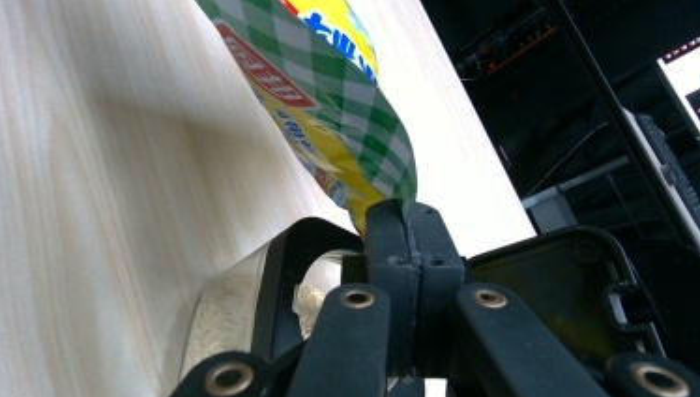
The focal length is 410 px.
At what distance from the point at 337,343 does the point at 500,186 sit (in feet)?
1.725

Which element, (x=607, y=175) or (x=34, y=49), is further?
(x=607, y=175)

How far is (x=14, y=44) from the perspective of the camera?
0.197 metres

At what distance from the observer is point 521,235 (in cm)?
51.8

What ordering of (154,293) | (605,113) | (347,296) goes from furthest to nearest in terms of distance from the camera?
(605,113) > (154,293) > (347,296)

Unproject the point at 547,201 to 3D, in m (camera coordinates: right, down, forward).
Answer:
(0.784, 0.011, 1.587)

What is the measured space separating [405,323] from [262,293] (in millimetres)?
75

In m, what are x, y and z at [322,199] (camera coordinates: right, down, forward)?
(-0.019, 0.001, 0.294)

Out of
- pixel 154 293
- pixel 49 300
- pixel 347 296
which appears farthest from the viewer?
pixel 154 293

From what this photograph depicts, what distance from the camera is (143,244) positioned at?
0.643 feet

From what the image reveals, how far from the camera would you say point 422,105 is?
1.572 feet

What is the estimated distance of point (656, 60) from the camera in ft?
4.445

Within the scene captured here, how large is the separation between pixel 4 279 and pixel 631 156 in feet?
4.005

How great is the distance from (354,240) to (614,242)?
10.1 centimetres

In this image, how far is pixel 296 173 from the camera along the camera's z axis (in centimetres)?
28.7

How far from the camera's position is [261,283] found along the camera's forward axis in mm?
149

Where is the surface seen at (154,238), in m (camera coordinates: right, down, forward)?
(-0.095, 0.020, 0.201)

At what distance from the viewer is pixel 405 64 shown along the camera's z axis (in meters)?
0.500

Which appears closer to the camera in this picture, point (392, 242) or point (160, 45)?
point (392, 242)

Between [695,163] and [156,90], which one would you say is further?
[695,163]

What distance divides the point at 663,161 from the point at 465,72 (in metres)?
0.941

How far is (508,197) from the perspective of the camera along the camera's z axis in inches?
21.45

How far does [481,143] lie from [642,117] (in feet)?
3.745
